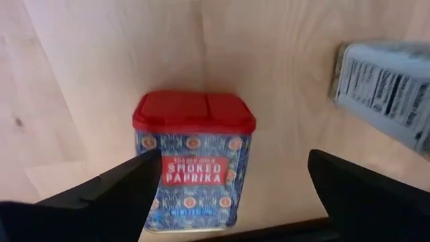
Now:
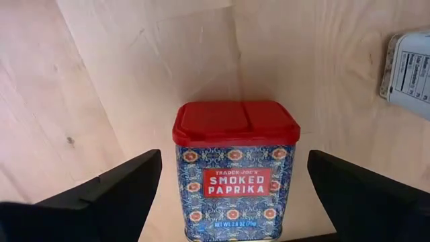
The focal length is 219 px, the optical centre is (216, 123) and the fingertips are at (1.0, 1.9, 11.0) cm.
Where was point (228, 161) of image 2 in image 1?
[186, 149]
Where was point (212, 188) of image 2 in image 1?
[170, 176]
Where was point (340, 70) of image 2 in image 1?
[297, 72]
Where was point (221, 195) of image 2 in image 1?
[179, 183]
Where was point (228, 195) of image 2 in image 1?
[185, 184]
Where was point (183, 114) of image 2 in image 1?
[145, 101]
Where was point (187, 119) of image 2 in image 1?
[148, 105]
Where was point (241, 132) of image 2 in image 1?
[201, 121]
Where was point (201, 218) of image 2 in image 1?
[158, 206]
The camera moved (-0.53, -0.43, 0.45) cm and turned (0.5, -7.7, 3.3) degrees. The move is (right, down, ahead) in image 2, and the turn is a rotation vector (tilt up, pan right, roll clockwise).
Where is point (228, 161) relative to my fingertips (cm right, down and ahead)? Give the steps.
In image 1: (186, 149)
Lens distortion: small
Corrected for the turn = (186, 149) rotated by (-0.5, 7.7, -3.3) degrees = (217, 152)
Disparity in x = 217 − 228 = -11 px
Pixels from centre = 217 − 216 = 1 px
Depth = (focal length × move right − pixels from centre × move ahead) / disparity = (219 × (-0.53) − 1 × 0.45) / (-11) = (-116.07 − 0.45) / (-11) = -116.52 / (-11) = 10.6 cm
Right of the camera = (x − centre x) × depth / focal length = (228 − 216) × 10.6 / 219 = 0.6 cm
Down from the camera = (y − centre y) × depth / focal length = (161 − 123) × 10.6 / 219 = 1.8 cm
From the fingertips = (right, down, depth) − fingertips = (0.6, 1.8, 10.6) − (1.0, 1.9, 11.0) = (-0.4, -0.1, -0.4) cm
Is that point where the fingertips would close? yes
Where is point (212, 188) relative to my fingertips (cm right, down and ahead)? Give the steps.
In image 1: (170, 176)
Lens distortion: small
Corrected for the turn = (170, 176) rotated by (-0.5, 7.7, -3.3) degrees = (203, 179)
Disparity in x = 203 − 212 = -9 px, too small to triangulate
Estimated depth ≈ 11.9 cm
Right of the camera = (x − centre x) × depth / focal length = (212 − 216) × 11.9 / 219 = -0.2 cm
Down from the camera = (y − centre y) × depth / focal length = (188 − 123) × 11.9 / 219 = 3.5 cm
From the fingertips = (right, down, depth) − fingertips = (-0.2, 3.5, 11.9) − (1.0, 1.9, 11.0) = (-1.2, 1.6, 0.9) cm
Is that point where the fingertips would close? no
